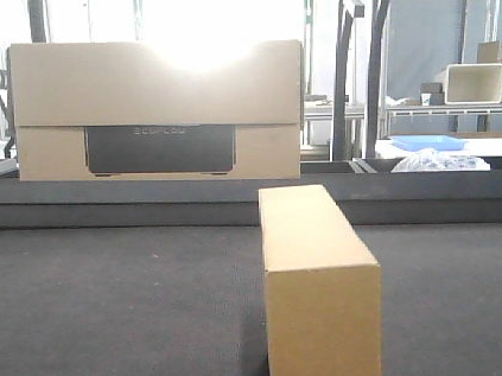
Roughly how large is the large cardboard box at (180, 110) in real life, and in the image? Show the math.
True size ≈ 47.9 cm
Edges: (13, 112), (303, 109)
Size in pixels = sqrt((303 - 13)^2 + (112 - 109)^2) = 290 px
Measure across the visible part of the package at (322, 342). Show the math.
True size ≈ 5.6 cm
Edges: (268, 344), (381, 340)
Size in pixels = sqrt((381 - 268)^2 + (344 - 340)^2) = 113 px
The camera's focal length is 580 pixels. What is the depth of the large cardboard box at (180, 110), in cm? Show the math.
Distance from the camera = focal length * true size / size in pixels = 580 * 47.9 / 290 = 95.8 cm
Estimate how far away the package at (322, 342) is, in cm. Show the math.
Distance from the camera = focal length * true size / size in pixels = 580 * 5.6 / 113 = 28.7 cm
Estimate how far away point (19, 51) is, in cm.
93.7
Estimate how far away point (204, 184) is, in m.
0.946
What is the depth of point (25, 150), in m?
0.977
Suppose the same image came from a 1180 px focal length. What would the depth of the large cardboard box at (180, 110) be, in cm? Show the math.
Distance from the camera = focal length * true size / size in pixels = 1180 * 47.9 / 290 = 194.9 cm
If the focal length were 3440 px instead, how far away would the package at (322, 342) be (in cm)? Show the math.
Distance from the camera = focal length * true size / size in pixels = 3440 * 5.6 / 113 = 170.5 cm
